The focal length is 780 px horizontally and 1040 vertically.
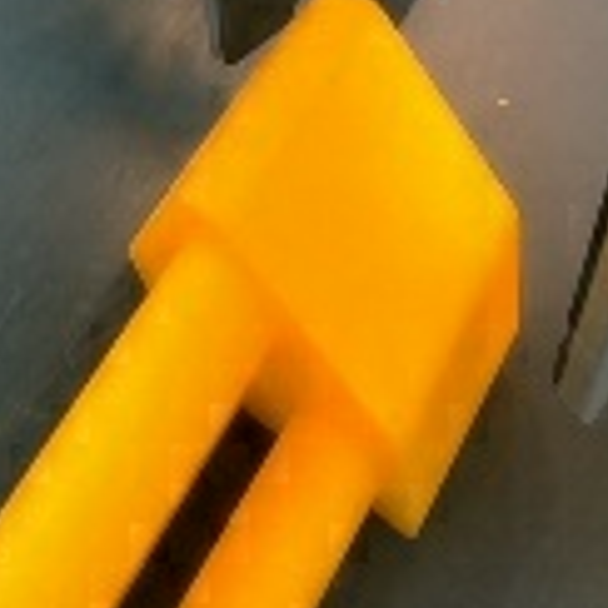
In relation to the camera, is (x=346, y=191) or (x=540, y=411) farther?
(x=540, y=411)

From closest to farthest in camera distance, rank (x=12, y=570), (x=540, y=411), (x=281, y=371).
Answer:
(x=12, y=570), (x=281, y=371), (x=540, y=411)

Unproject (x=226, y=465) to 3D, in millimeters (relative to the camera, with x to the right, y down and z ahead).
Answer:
(-16, 25, 163)

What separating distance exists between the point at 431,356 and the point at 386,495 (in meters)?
0.024

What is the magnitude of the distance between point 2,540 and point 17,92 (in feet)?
0.273

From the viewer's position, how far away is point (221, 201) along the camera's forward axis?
0.116 meters

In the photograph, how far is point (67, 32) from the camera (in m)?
0.173

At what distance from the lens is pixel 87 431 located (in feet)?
0.368

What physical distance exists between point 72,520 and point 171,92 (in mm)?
95

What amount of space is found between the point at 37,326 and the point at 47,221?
0.017 m

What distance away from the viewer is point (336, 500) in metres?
0.133

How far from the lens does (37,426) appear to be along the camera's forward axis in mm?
156

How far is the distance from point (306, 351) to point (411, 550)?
0.044m

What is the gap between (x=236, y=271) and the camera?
11.8 centimetres

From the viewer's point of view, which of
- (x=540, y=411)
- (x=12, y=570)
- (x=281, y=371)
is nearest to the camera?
(x=12, y=570)

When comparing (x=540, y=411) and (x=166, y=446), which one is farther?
(x=540, y=411)

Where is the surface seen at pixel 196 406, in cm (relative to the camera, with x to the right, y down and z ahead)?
(-1.6, 1.1, 11.6)

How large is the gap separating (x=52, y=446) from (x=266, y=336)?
34mm

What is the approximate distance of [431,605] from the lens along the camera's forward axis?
142 mm

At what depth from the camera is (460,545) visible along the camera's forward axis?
147mm

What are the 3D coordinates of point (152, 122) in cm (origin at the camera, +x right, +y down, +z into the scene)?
(-3.4, -3.1, 17.9)

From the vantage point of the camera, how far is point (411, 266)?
0.126 meters

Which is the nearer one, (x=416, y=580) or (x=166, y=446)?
(x=166, y=446)
